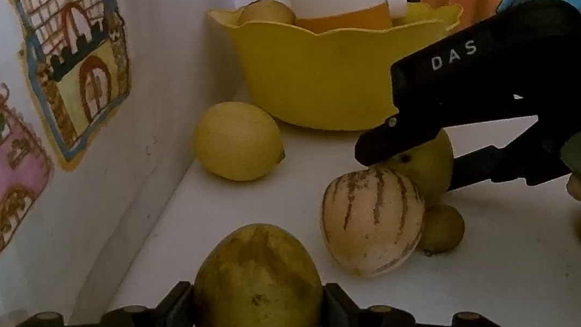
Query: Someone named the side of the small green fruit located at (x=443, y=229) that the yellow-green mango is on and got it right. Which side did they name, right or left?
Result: Left.
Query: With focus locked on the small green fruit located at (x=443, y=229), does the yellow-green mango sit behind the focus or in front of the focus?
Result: In front of the focus.
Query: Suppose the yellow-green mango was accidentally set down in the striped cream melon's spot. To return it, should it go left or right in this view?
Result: Left.
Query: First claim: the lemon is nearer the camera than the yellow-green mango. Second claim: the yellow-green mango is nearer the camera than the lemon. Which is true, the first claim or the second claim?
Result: The second claim.
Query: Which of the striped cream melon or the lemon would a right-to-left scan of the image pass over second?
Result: The lemon.
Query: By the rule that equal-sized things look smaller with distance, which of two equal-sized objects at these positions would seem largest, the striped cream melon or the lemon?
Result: The striped cream melon.
